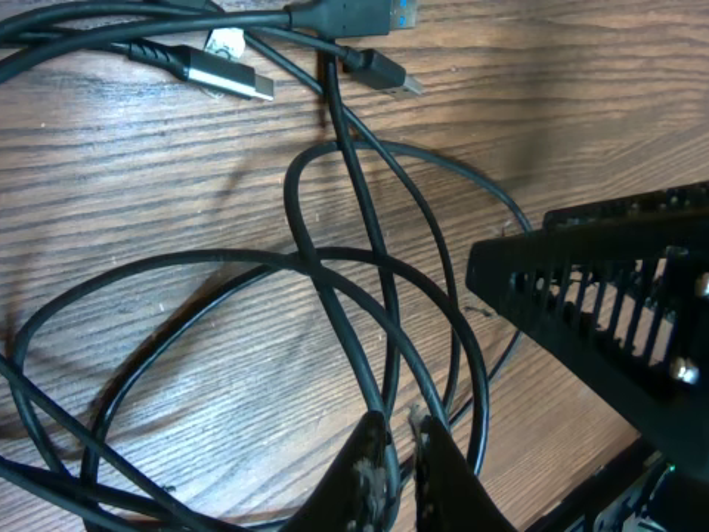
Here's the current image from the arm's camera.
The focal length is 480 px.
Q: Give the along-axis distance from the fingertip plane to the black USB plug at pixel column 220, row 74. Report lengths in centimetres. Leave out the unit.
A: 8.6
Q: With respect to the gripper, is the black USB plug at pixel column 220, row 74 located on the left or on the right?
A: left
